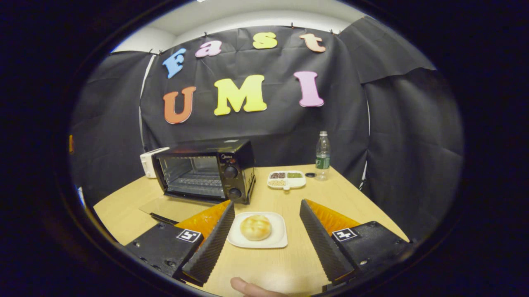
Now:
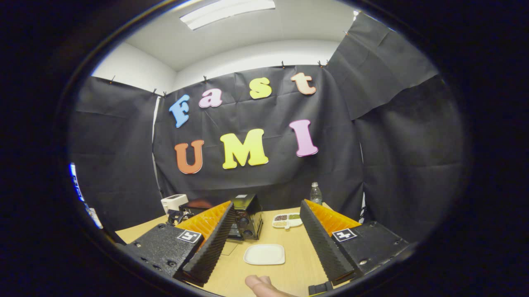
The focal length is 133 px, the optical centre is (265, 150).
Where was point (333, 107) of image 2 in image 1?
[343, 67]
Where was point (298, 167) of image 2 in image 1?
[300, 117]
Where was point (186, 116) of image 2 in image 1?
[179, 66]
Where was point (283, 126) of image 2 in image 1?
[287, 75]
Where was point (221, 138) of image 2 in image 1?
[216, 84]
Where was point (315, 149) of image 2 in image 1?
[321, 101]
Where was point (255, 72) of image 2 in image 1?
[261, 28]
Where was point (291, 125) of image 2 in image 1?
[295, 74]
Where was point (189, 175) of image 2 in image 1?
[176, 125]
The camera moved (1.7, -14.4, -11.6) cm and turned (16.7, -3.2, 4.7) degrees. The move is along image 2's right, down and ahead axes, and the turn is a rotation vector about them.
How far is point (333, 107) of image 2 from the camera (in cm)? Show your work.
Same point in image 1: (343, 67)
Lens distortion: too large to triangulate
Depth by eye: about 96.5 cm
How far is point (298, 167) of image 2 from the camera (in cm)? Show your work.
Same point in image 1: (300, 117)
Lens distortion: too large to triangulate
Depth by eye: about 92.8 cm
